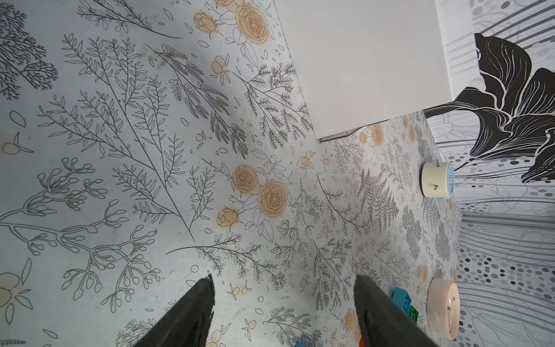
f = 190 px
Depth-wise, of the surface at x=341, y=18 and the surface at x=84, y=144, the nearer is the surface at x=84, y=144.
Checking the surface at x=129, y=169 against the surface at x=192, y=90, the one with less depth is the surface at x=129, y=169.
The 3D distance between the surface at x=192, y=90 and the surface at x=341, y=18 comes to 15.4 cm.
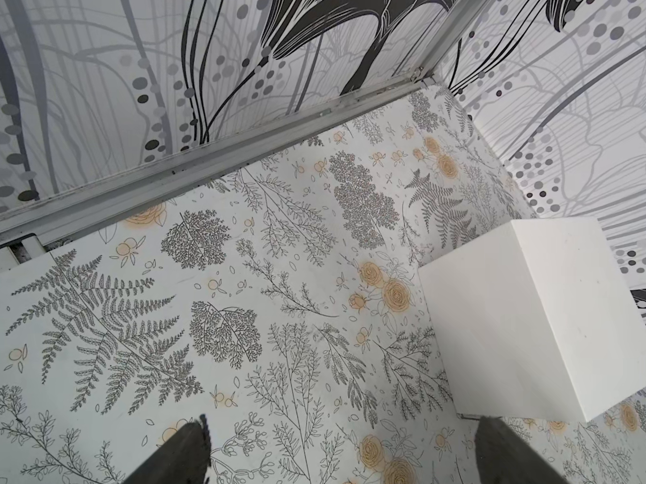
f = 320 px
Depth-wise, of the surface at x=30, y=405 and the surface at x=585, y=232, the nearer is the surface at x=30, y=405.
Checking the surface at x=115, y=127 against the surface at x=247, y=142, the one with less depth is the surface at x=115, y=127.
The 3D distance between the surface at x=42, y=219 and the surface at x=585, y=232 comes to 54.3 cm.
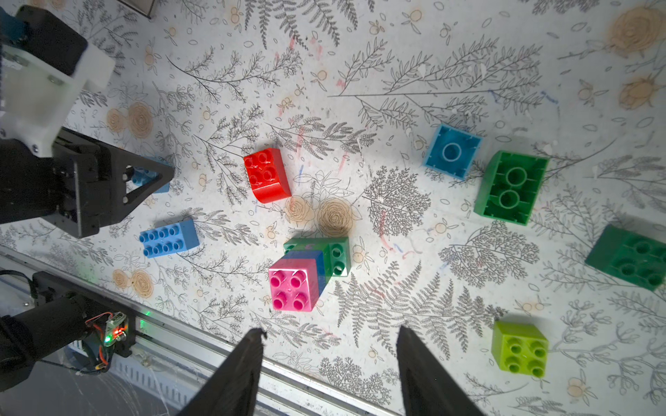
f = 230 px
Depth-wise, of the surface at x=361, y=24 and the surface at x=150, y=355, the nearer is the surface at x=361, y=24.
Checking the surface at x=323, y=321 against the surface at x=546, y=39, the one with less depth is the surface at x=546, y=39.
The 3D distance between the surface at x=150, y=355 and the surface at x=546, y=39 comes to 54.5 cm.
